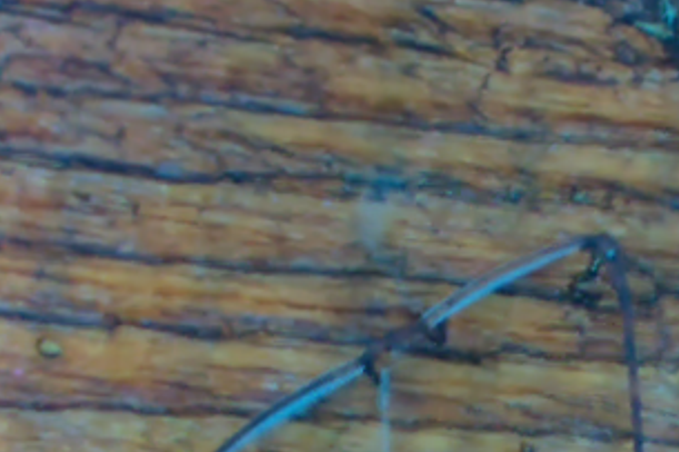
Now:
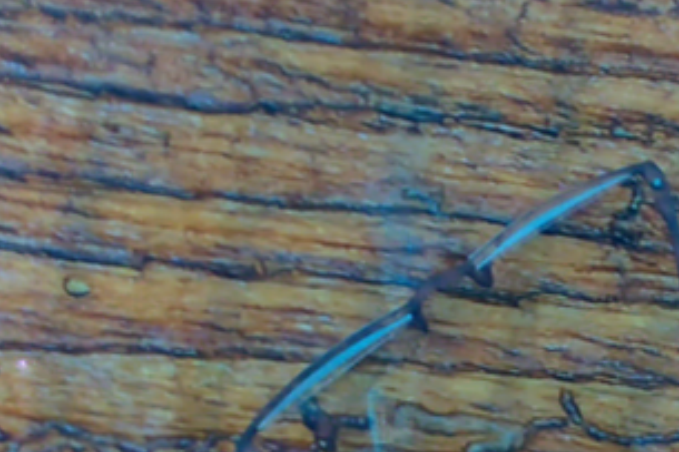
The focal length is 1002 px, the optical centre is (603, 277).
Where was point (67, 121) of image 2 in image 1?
[39, 190]
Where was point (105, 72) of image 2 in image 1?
[75, 143]
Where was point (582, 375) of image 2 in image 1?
[542, 430]
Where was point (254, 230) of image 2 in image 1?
[221, 293]
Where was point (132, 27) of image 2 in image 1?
[101, 101]
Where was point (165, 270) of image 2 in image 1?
[135, 332]
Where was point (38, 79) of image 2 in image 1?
[10, 150]
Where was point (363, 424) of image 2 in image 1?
out of view
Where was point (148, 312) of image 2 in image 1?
[118, 372]
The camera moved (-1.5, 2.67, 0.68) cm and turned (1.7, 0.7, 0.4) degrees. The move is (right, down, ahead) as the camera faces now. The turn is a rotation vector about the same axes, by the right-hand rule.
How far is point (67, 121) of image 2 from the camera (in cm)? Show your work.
Match in image 1: (39, 190)
Lens distortion: small
Without the rotation = (39, 190) rotated by (-1.7, -0.7, -0.4) degrees = (23, 223)
Shift in y = 223 - 121 = 102 px
Pixels from centre = 223 - 277 = -54 px
Depth = (focal length * move down - pixels from centre * move ahead) / shift = (1002 * 2.67 - (-54) * 0.68) / 102 = (2675.34 - (-36.72)) / 102 = 2712.06 / 102 = 26.6 cm
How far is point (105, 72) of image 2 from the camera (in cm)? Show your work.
Match in image 1: (75, 143)
Lens distortion: small
Without the rotation = (75, 143) rotated by (-1.7, -0.7, -0.4) degrees = (60, 176)
Shift in y = 176 - 72 = 104 px
Pixels from centre = 176 - 277 = -101 px
Depth = (focal length * move down - pixels from centre * move ahead) / shift = (1002 * 2.67 - (-101) * 0.68) / 104 = (2675.34 - (-68.68)) / 104 = 2744.02 / 104 = 26.4 cm
